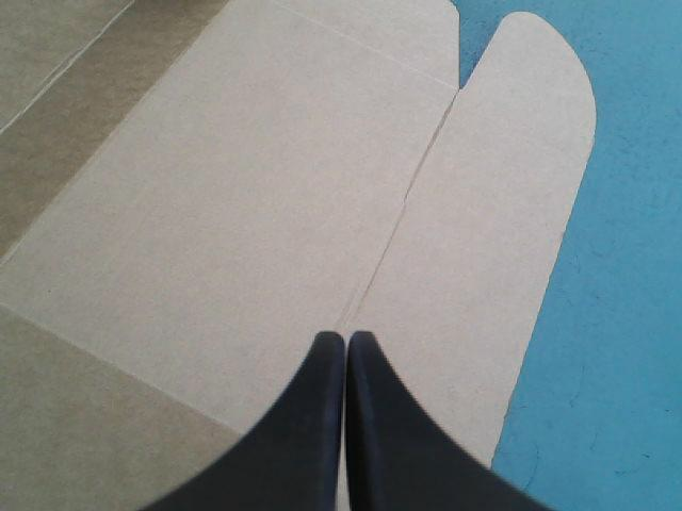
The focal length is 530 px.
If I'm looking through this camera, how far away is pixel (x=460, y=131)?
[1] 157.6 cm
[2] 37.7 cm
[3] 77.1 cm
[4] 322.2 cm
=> [2]
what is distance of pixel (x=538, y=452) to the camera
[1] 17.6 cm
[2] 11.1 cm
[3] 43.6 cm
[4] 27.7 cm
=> [4]
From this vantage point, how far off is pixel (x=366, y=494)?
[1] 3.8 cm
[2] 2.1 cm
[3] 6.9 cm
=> [3]
